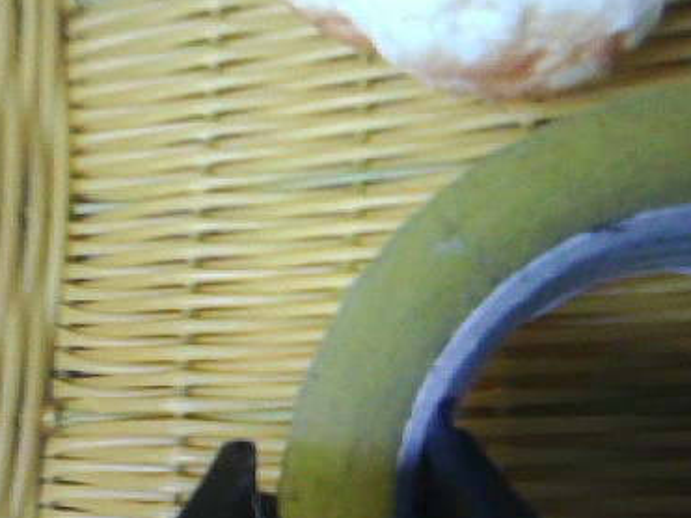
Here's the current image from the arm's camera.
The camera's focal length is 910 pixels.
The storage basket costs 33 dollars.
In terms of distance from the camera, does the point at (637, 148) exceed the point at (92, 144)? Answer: No.
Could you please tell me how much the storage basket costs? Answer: 33 dollars
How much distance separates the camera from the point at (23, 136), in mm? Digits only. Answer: 199
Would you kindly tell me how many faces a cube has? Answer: A cube has six faces.
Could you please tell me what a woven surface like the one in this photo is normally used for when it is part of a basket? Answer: A woven basket is normally used for holding, storing or carrying things.
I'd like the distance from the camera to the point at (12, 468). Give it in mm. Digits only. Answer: 191
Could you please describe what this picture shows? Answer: A blurry close-up shows a greenish ring-shaped object with a bluish-grey inner edge on a tan woven surface, with part of a white and reddish-brown object at the top and dark gripper tips at the bottom.
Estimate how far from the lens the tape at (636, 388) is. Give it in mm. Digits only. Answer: 165
